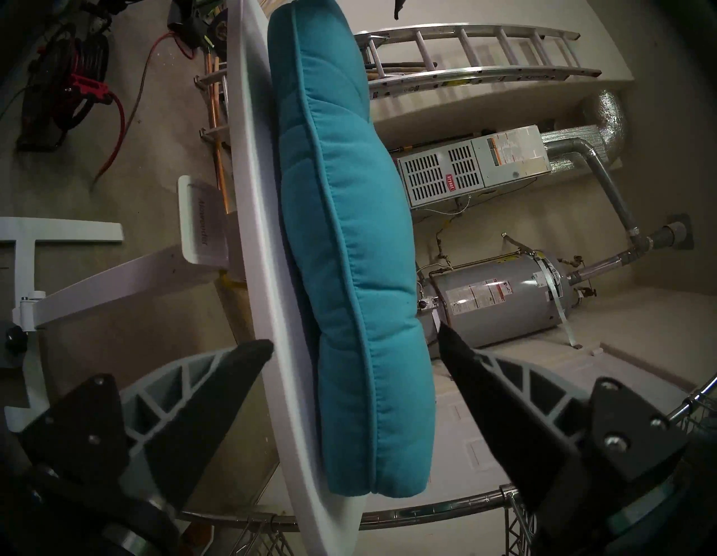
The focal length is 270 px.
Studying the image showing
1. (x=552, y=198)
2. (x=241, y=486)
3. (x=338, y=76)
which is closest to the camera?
(x=338, y=76)

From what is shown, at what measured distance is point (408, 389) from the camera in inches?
7.08

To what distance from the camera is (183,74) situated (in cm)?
131.8

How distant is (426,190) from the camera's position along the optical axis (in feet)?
5.812

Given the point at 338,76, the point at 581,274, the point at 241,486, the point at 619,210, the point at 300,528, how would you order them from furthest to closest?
the point at 581,274
the point at 619,210
the point at 241,486
the point at 338,76
the point at 300,528

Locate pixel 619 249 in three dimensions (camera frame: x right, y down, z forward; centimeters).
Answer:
(257.3, -20.8, 223.2)

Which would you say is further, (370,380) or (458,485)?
(458,485)

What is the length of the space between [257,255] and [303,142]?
0.095 metres

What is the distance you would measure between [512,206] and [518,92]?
995 mm

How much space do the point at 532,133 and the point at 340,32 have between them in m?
2.007

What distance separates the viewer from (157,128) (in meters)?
1.073

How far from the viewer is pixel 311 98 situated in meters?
0.211

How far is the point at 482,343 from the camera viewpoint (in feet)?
6.562

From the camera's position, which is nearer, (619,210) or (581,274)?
(619,210)

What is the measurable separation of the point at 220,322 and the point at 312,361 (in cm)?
118.9

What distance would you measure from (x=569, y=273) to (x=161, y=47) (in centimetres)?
318.6

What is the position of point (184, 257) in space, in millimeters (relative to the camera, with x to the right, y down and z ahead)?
(-139, -11, 210)

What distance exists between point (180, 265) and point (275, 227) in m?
0.183

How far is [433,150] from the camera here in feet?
5.769

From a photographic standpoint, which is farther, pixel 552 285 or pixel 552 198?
pixel 552 198

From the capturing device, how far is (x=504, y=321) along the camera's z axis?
189.4 centimetres

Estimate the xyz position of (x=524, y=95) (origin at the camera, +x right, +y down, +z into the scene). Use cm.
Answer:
(123.6, -128.2, 174.8)

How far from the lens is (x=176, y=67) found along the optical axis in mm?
1263
